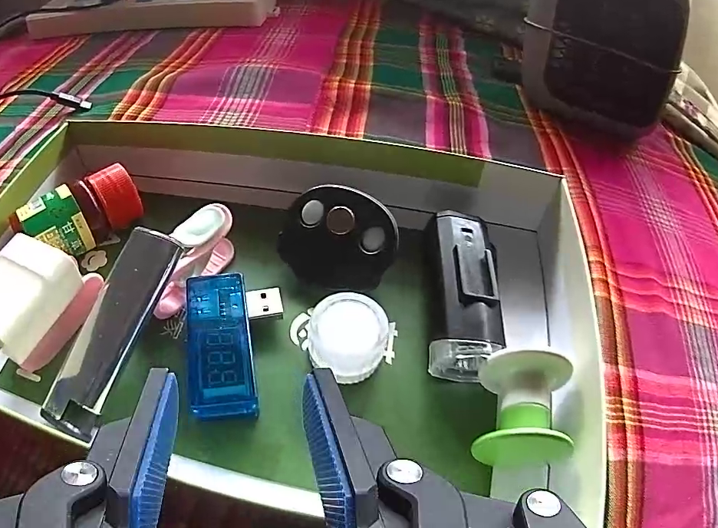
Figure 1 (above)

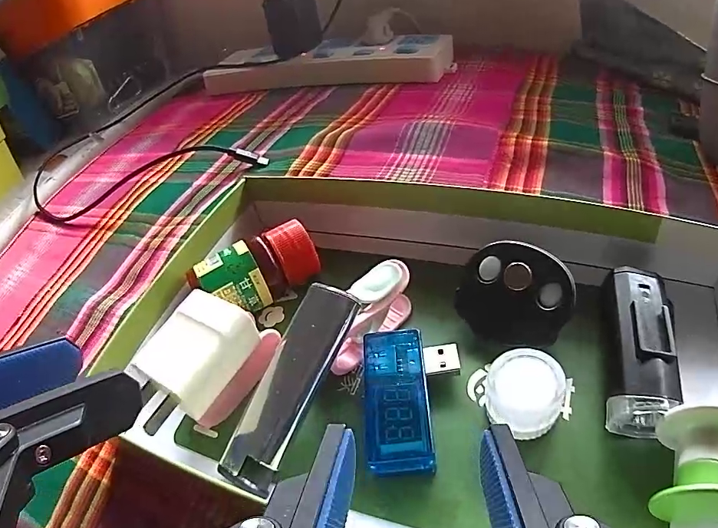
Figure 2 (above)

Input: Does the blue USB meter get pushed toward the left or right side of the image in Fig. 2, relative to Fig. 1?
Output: right
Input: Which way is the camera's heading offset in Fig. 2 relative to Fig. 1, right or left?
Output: left
